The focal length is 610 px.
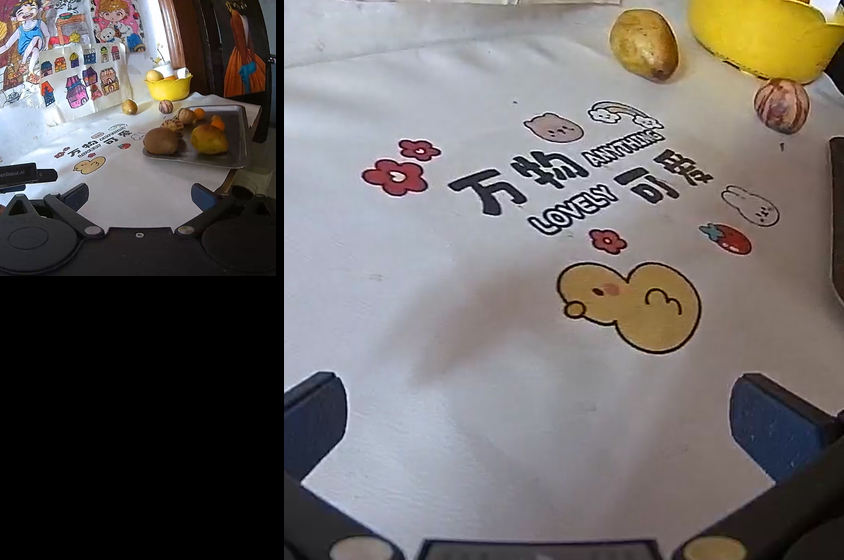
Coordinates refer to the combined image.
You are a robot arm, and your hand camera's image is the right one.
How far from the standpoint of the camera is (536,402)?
202mm

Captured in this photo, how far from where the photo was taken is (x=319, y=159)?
266 millimetres

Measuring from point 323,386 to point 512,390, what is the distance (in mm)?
89

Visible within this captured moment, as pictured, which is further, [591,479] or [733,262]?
[733,262]

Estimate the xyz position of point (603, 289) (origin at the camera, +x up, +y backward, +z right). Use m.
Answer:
(-0.004, -0.257, 0.017)

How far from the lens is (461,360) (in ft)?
0.674

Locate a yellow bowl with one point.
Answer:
(765, 36)

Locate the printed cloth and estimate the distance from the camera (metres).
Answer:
[290,238], 0.222 metres

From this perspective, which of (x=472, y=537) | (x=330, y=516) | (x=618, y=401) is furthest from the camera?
(x=618, y=401)

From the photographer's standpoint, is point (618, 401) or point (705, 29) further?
point (705, 29)

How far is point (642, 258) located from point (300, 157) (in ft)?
0.559

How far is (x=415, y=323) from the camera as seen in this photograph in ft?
0.695

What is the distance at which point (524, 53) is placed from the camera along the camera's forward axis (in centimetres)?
44.6

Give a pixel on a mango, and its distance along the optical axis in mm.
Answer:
[644, 45], 456 mm

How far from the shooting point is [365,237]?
0.237m

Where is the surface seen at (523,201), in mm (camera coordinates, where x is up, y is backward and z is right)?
(38, -290, -19)

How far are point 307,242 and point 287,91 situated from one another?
131 mm

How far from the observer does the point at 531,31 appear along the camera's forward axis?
0.483 m

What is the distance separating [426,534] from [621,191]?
0.220 meters

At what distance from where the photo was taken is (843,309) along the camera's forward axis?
0.301m
